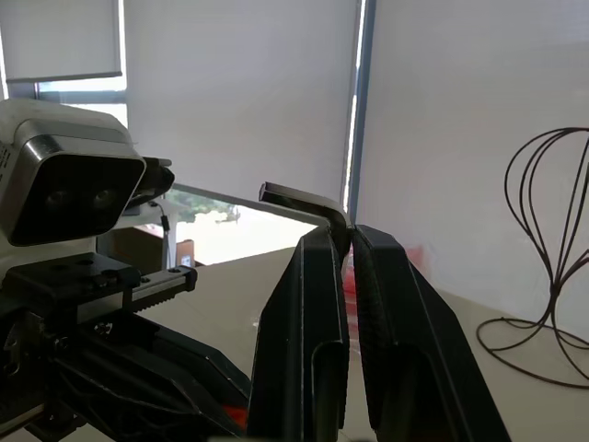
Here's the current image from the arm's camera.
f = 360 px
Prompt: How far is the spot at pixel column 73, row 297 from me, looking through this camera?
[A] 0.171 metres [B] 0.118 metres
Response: [B] 0.118 metres

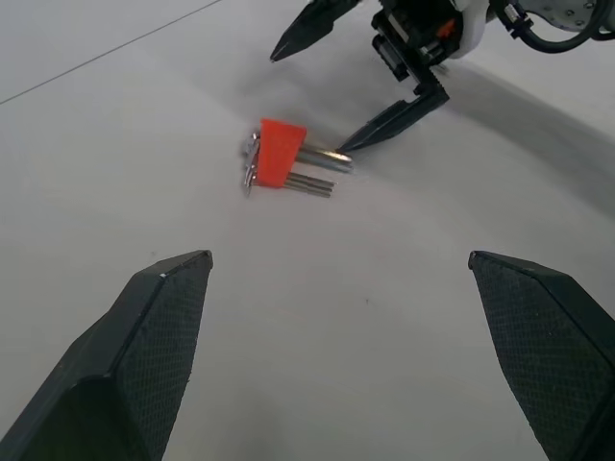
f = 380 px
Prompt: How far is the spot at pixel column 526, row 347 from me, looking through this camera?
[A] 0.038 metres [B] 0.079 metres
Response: [B] 0.079 metres

